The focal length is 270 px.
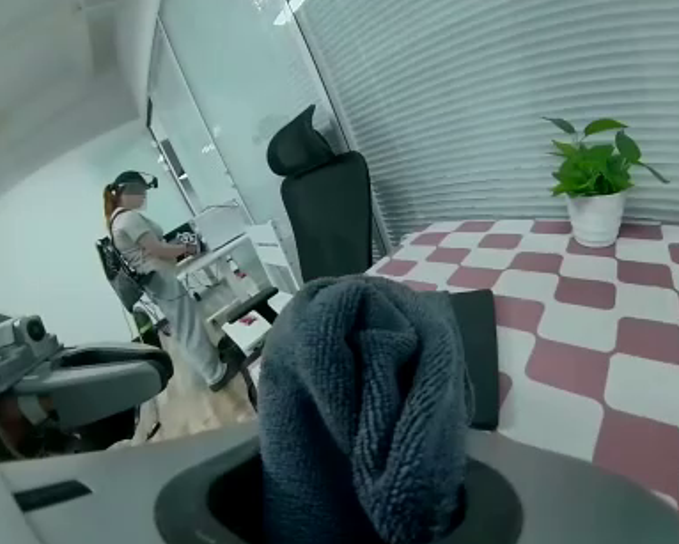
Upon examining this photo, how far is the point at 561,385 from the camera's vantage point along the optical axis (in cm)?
21.3

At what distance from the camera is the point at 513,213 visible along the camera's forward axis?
22.90 inches

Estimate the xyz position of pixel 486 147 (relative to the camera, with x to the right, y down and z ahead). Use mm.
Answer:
(341, -289, 545)

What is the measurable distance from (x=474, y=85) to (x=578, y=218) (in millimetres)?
357

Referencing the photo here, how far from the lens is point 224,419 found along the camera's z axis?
1.405 meters

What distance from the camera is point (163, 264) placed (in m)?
1.458

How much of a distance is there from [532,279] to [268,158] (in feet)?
3.000

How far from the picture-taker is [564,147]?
1.138 feet

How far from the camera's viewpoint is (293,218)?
1.078 meters

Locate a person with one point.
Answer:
[144, 248]

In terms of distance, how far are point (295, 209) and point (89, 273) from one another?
312.3cm

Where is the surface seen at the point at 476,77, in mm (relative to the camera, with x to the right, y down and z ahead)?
(295, -422, 468)

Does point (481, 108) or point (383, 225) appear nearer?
point (481, 108)

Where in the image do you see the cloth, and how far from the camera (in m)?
[362,406], 0.062 m

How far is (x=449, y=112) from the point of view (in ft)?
1.840

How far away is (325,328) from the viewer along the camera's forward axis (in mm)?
68

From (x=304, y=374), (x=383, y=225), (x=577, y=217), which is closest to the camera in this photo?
(x=304, y=374)

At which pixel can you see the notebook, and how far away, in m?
(481, 348), 0.287 m

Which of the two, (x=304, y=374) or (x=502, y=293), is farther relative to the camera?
(x=502, y=293)

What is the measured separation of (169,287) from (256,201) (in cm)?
76.1
